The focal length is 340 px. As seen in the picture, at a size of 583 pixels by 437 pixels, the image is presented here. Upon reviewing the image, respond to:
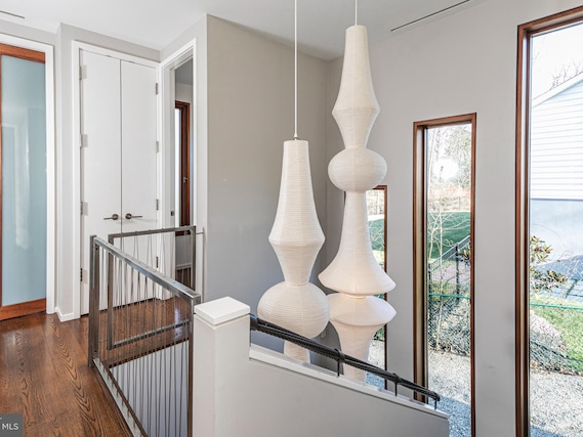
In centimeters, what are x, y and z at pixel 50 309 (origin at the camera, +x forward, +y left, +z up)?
(312, 230, -87)

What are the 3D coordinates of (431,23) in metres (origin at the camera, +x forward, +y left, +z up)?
(3.02, -1.24, 1.73)

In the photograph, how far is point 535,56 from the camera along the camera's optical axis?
8.42ft

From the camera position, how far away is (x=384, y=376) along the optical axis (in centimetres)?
204

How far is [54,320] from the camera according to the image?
297 cm

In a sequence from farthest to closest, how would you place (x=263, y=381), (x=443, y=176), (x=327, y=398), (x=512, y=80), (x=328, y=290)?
1. (x=328, y=290)
2. (x=443, y=176)
3. (x=512, y=80)
4. (x=327, y=398)
5. (x=263, y=381)

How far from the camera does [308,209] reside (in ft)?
7.13

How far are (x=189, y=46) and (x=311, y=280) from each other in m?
2.70

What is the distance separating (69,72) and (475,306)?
4081mm

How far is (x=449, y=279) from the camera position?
306 cm

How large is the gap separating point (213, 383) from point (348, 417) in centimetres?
91

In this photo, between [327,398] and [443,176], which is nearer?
[327,398]

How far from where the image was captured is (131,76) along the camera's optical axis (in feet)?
10.9

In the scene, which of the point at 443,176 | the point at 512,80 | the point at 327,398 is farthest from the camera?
the point at 443,176

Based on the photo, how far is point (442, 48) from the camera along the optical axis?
2.97 metres

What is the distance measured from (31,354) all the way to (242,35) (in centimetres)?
309

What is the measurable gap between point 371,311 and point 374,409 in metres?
0.70

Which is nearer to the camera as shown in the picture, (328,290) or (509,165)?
(509,165)

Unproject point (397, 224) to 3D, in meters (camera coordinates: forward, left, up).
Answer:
(3.31, -1.02, -0.06)

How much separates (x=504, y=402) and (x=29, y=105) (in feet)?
15.7

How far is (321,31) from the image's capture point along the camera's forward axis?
124 inches

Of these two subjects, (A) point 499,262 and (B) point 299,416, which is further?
(A) point 499,262

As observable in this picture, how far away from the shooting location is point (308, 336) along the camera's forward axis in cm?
213
